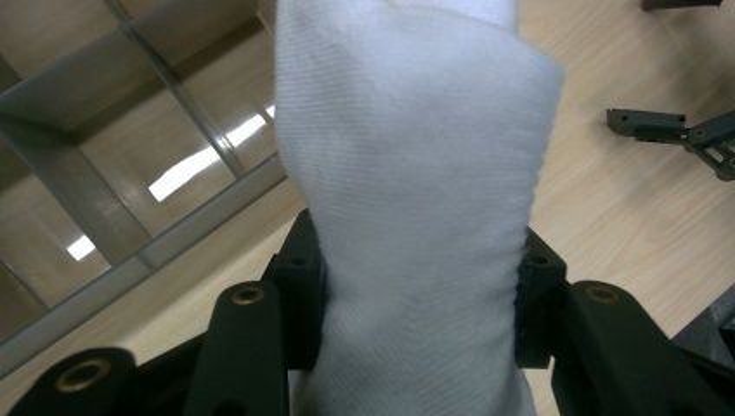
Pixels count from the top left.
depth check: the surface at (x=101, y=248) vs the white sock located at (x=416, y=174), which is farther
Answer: The surface at (x=101, y=248)
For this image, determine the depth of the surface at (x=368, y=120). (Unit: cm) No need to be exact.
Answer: 7 cm
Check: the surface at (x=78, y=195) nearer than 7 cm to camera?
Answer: No
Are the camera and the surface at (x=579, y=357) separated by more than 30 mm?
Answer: Yes
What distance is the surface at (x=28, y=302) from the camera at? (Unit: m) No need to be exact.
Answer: 0.18 m
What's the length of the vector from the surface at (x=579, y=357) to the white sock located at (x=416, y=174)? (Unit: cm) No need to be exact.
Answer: 4 cm
